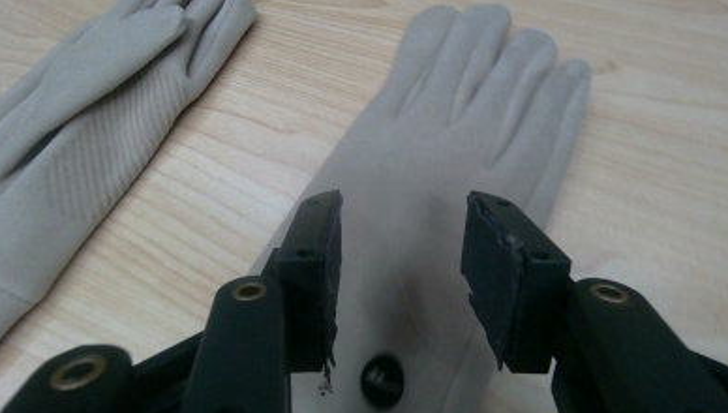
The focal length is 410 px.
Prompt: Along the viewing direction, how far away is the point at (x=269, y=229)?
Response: 0.156 meters

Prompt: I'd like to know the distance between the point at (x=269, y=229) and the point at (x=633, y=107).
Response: 0.164 meters

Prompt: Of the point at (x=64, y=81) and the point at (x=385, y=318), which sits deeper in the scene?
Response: the point at (x=64, y=81)

